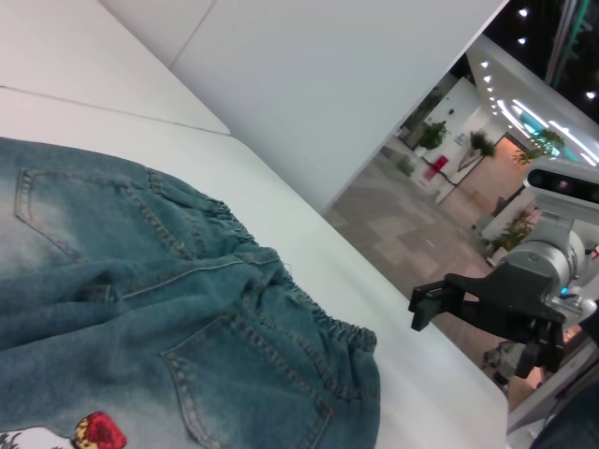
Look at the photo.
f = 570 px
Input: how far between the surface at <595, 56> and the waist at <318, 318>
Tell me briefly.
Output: A string stretched from the surface at <595, 56> to the waist at <318, 318> would measure 509.7 cm.
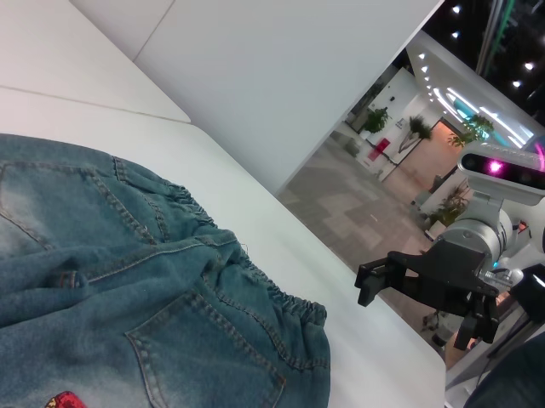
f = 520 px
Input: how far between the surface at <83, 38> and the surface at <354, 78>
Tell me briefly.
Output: A string stretched from the surface at <83, 38> to the surface at <354, 78> would measure 46.7 cm.
